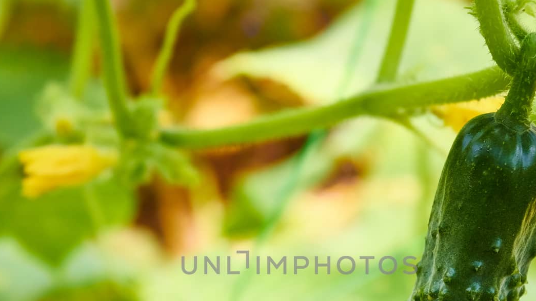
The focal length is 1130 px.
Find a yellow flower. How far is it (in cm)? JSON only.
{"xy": [62, 166], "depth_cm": 40.0}
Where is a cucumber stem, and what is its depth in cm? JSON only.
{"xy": [524, 83], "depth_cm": 31.6}
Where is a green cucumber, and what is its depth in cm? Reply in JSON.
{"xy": [464, 269], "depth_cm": 33.5}
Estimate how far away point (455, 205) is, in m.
0.34
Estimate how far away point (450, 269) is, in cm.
33.8
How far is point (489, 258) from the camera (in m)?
0.33
